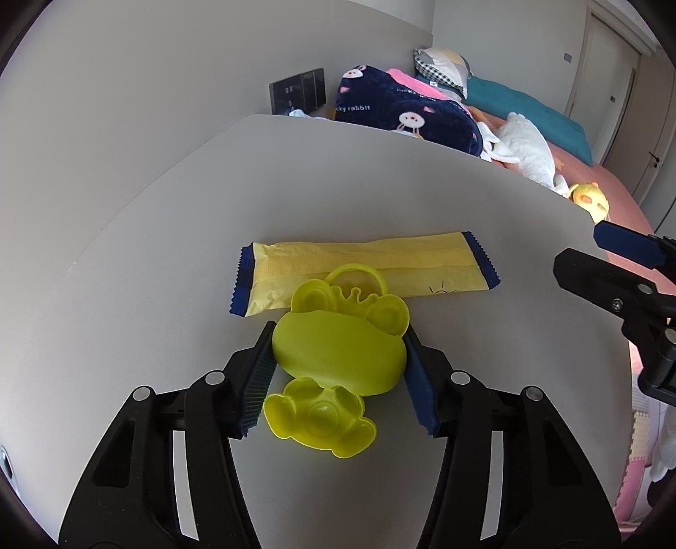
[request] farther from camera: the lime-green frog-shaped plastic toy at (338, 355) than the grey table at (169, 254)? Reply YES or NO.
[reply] NO.
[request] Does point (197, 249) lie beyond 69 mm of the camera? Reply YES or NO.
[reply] YES.
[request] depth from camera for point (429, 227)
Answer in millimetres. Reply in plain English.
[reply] From the viewpoint of this photo, point (429, 227) is 176 mm away.
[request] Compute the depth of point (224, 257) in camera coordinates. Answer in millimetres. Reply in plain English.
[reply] From the viewpoint of this photo, point (224, 257) is 157 mm away.
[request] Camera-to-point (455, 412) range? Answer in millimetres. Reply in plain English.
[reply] Point (455, 412) is at a depth of 65 mm.
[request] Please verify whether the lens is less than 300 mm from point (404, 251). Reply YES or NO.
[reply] YES.
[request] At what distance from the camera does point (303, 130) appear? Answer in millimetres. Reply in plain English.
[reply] The depth at point (303, 130) is 275 mm.
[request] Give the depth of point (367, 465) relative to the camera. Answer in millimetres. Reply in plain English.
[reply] The camera sees point (367, 465) at a depth of 88 mm.
